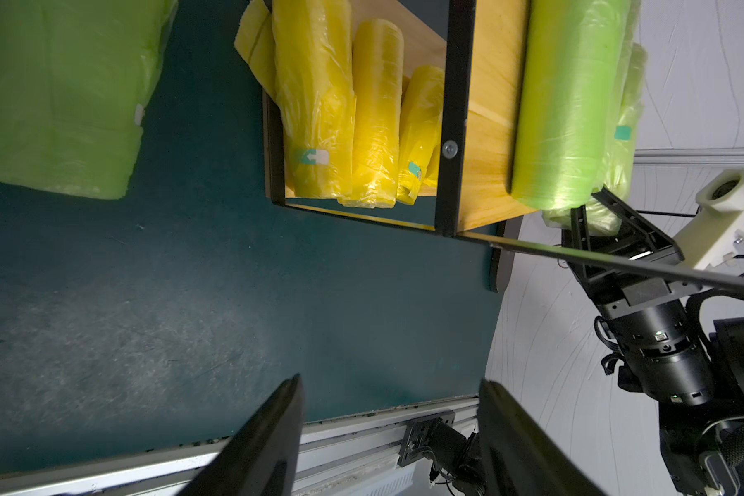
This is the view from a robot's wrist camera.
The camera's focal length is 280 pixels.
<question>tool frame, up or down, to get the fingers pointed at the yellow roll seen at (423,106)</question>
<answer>Up.</answer>
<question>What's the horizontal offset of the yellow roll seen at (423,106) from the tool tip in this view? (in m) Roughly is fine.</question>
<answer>Right: 0.03 meters.</answer>
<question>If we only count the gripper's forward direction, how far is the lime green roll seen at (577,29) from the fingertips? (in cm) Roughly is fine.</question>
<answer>9 centimeters.</answer>
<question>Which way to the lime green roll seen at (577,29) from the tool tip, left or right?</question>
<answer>Right.</answer>
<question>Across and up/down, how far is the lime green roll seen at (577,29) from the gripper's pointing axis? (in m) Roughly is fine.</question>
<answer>Right: 0.08 meters; up: 0.11 meters.</answer>
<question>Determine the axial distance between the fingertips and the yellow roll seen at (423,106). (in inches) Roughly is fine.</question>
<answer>10 inches.</answer>
